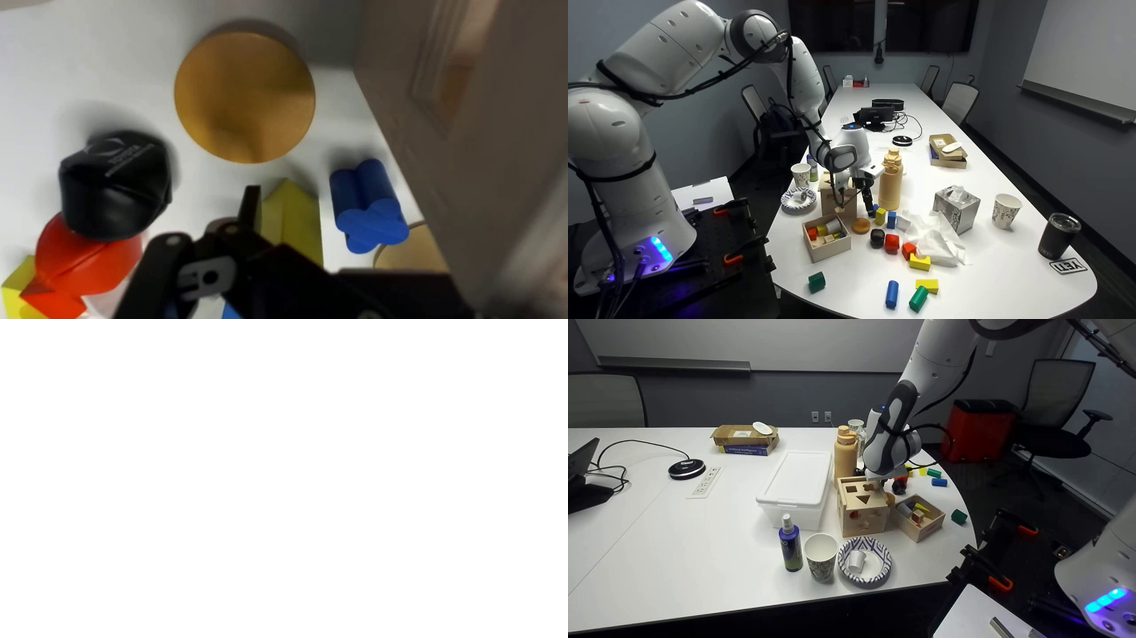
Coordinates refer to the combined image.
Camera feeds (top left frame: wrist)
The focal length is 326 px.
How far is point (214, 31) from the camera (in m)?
0.161
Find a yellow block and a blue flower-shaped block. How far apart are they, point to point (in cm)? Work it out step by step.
Yellow block: at (293, 222), depth ≈ 17.9 cm
Blue flower-shaped block: at (368, 208), depth ≈ 17.3 cm
Gap across the image ≈ 4.0 cm
Depth gap = 17.9 - 17.3 = 0.6 cm
Distance = sqrt(gap across the image^2 + depth gap^2) = sqrt(4.0^2 + 0.6^2) = 4.0 cm
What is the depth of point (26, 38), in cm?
16.4
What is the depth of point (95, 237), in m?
0.173
